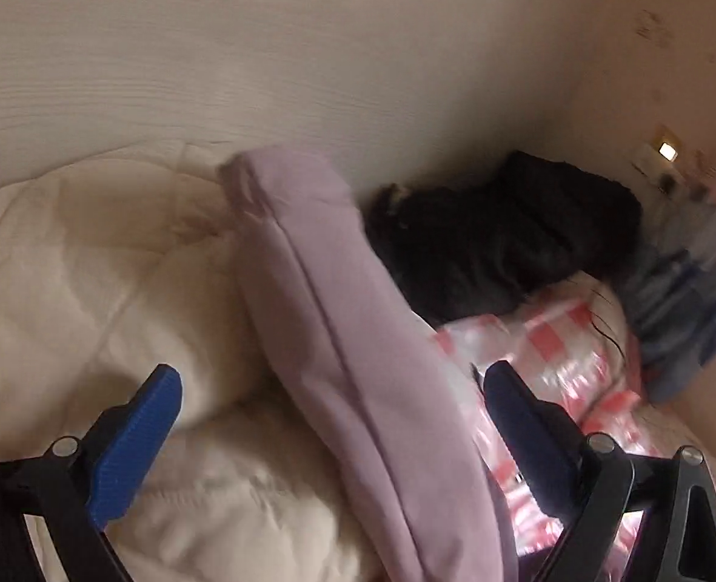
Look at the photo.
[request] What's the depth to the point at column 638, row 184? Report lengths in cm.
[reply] Estimated at 69.8 centimeters.
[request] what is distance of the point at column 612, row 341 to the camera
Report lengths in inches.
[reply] The camera is 22.7 inches from the point at column 612, row 341.
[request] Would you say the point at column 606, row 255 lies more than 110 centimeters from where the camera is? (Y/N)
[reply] N
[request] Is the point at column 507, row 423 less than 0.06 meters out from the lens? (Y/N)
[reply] N
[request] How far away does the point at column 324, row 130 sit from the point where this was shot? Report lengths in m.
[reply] I'd estimate 0.413 meters.
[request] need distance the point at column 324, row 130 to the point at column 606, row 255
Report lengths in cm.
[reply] Roughly 65.6 centimeters.
